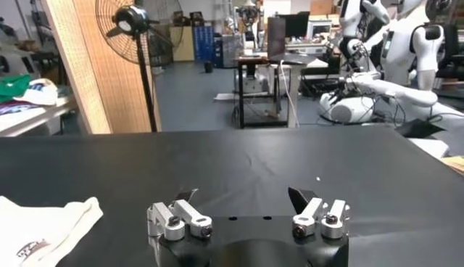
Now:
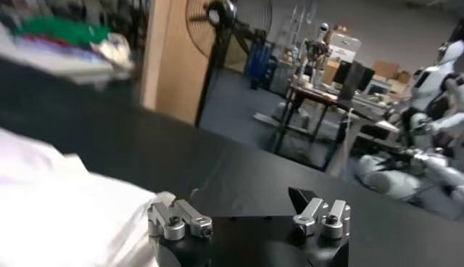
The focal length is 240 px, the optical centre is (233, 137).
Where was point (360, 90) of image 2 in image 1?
[301, 36]
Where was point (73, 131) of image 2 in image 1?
[14, 177]
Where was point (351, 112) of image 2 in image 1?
[282, 64]
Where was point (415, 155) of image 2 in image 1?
[347, 80]
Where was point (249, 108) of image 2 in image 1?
[209, 92]
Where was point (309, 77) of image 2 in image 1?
[253, 41]
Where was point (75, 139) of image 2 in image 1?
[16, 182]
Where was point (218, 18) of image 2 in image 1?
[129, 26]
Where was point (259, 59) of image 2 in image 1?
[205, 41]
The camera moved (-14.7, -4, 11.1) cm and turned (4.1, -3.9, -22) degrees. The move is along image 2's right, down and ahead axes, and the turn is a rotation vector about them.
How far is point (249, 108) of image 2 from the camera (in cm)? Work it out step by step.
In image 1: (209, 92)
Lens distortion: small
Corrected for the turn = (209, 92) rotated by (-4.1, 3.9, 22) degrees = (240, 107)
Shift in x = 240 - 249 = -9 px, too small to triangulate
Depth by eye ≈ 397.9 cm
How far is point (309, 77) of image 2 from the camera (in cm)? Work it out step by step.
In image 1: (253, 41)
Lens distortion: small
Corrected for the turn = (253, 41) rotated by (-4.1, 3.9, 22) degrees = (300, 76)
Shift in x = 300 - 309 = -9 px, too small to triangulate
Depth by eye ≈ 386.5 cm
